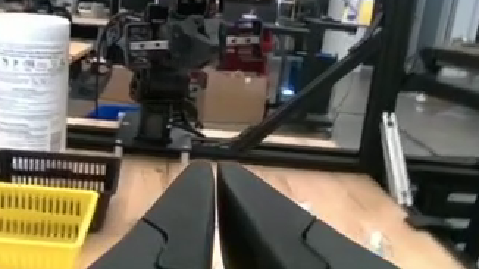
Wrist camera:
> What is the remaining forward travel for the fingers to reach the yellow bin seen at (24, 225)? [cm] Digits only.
31.0
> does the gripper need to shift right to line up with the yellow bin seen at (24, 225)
No.
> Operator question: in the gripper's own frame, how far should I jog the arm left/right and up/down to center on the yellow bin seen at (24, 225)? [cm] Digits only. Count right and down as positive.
-16.1, 22.3
